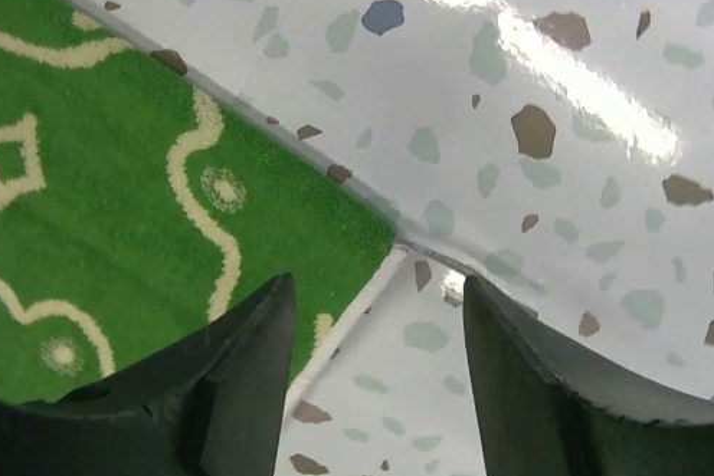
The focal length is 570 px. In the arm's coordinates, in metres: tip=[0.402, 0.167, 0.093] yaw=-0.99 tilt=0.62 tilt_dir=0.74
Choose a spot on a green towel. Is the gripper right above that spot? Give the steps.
Green towel: pixel (98, 206)
Going straight down, the gripper lands at: (402, 208)
Error right in the image ~ -0.127 m
Error up in the image ~ 0.000 m
Image right, in the arm's axes = (cos(yaw), sin(yaw)) = (cos(-0.99), sin(-0.99)) = (0.549, -0.836)
Image up, in the arm's axes = (-sin(yaw), cos(yaw)) = (0.836, 0.549)
Move = error right * image right + error up * image up = -0.127 * (0.549, -0.836) + 0.000 * (0.836, 0.549) = (-0.070, 0.106) m
Target = tip + move = (0.402, 0.167) + (-0.070, 0.106) = (0.332, 0.273) m
Distance to move = sqrt((-0.070)**2 + 0.106**2) = 0.127 m
Lined up (within 0.02 m)? 0.127 >= 0.02, so no
